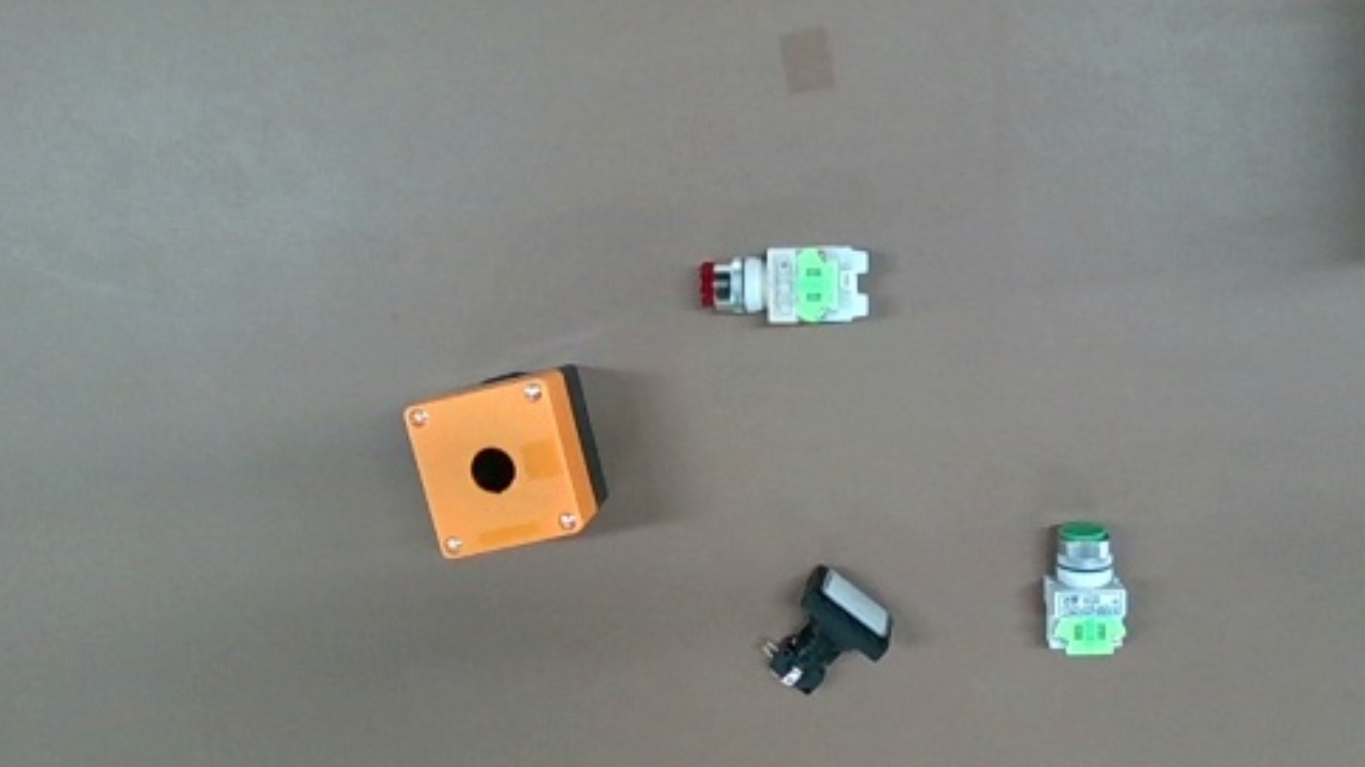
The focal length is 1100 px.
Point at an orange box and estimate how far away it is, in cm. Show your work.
Pixel: (506, 449)
Endpoints: (488, 383), (527, 542)
Size in the image = √((527 − 488)² + (542 − 383)²) = 164 px
Real size ≈ 7.8 cm
Depth = focal length × real size / size in the image = 1100 × 7.8 / 164 = 52.3 cm
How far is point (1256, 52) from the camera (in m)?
0.537
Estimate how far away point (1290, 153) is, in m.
0.543
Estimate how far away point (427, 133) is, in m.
0.558
